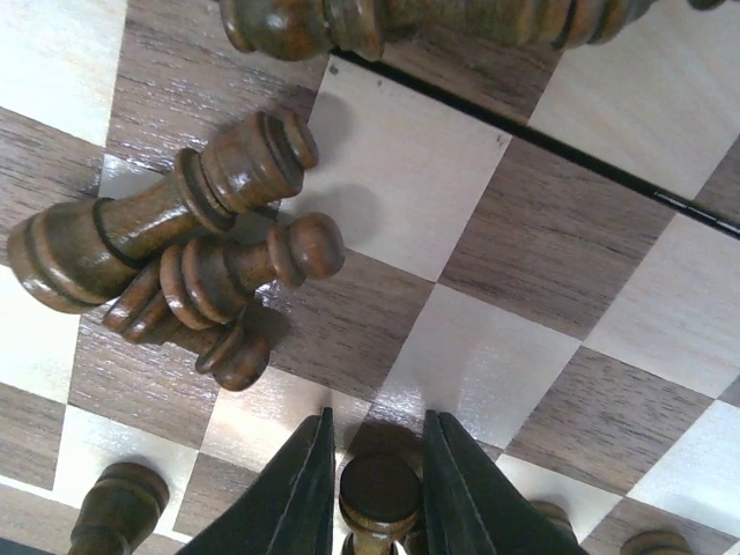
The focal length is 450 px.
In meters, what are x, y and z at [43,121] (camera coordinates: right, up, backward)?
(-0.053, 0.026, -0.074)

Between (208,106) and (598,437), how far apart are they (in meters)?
0.098

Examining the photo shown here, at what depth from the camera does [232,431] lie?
10.0 cm

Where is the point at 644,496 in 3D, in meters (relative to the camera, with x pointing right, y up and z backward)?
(0.062, -0.049, -0.100)

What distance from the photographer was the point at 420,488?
0.092 meters

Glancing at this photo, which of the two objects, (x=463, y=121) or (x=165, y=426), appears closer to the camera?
(x=463, y=121)

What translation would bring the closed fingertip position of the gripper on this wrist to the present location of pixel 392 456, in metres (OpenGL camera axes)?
(0.003, -0.005, -0.002)

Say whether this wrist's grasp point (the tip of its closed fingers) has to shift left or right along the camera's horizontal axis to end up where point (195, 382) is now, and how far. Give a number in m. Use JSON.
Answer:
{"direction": "left", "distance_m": 0.038}

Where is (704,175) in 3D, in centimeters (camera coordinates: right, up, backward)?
(5.4, 1.7, -7.1)

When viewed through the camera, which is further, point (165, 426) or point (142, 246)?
point (165, 426)

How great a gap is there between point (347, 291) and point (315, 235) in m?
0.018

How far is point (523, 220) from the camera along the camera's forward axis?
0.076 metres

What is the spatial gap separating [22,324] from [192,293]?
0.050 m

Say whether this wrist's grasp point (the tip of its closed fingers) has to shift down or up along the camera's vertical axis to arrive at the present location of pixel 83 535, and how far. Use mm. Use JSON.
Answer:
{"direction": "down", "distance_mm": 20}

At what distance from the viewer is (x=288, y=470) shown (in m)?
0.066

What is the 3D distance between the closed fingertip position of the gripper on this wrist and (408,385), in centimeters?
1.4

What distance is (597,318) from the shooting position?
8.3 centimetres

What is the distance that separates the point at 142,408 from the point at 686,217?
112 mm

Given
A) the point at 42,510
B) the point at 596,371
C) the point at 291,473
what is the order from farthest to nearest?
the point at 42,510
the point at 596,371
the point at 291,473

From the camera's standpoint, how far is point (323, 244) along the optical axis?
0.069 metres

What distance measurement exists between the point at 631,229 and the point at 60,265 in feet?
0.298

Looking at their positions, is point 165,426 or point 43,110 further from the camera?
point 165,426

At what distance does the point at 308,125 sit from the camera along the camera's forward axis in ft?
0.237

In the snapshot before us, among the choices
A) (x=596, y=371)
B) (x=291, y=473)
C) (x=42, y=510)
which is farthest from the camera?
(x=42, y=510)

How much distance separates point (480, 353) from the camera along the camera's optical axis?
8.7 cm

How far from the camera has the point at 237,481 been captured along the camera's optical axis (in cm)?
10.6
